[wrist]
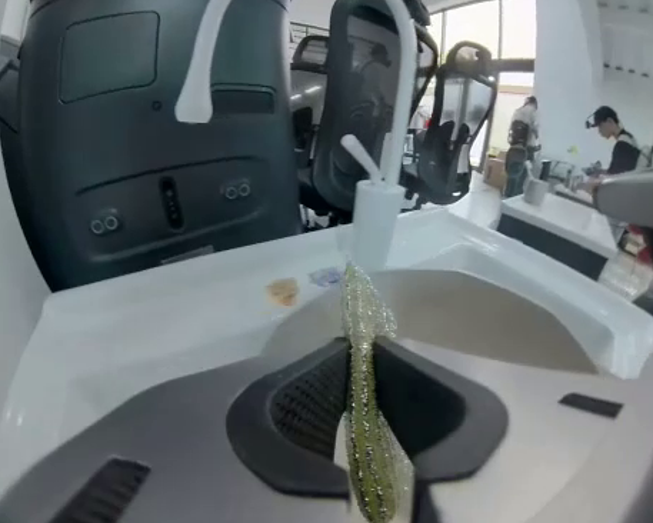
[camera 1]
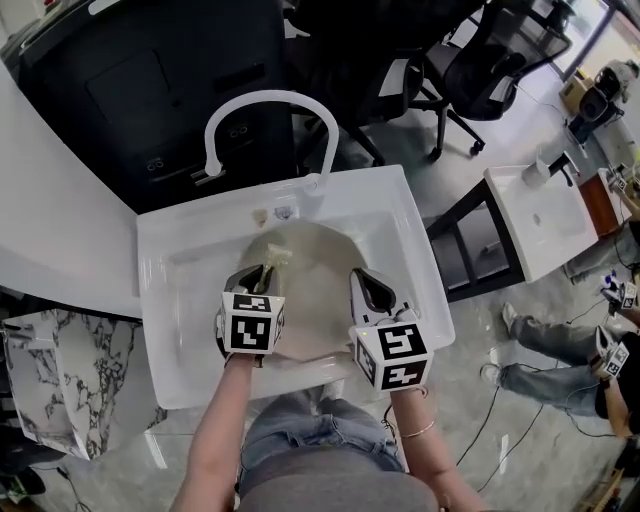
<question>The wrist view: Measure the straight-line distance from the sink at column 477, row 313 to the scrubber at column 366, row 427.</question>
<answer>about 20.6 centimetres</answer>
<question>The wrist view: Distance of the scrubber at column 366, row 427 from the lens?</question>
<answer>about 9.2 centimetres</answer>
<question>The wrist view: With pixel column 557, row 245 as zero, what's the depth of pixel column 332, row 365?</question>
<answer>about -33.9 centimetres</answer>
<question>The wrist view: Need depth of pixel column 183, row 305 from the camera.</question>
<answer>about 22.0 centimetres</answer>
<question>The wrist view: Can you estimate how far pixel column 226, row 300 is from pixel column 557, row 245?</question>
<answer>about 83.1 centimetres</answer>
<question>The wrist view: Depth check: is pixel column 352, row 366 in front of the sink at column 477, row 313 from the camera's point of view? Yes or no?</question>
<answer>yes</answer>
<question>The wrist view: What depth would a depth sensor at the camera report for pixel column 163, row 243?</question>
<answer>about 33.4 centimetres</answer>
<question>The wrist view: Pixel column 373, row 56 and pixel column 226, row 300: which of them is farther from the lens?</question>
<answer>pixel column 373, row 56</answer>
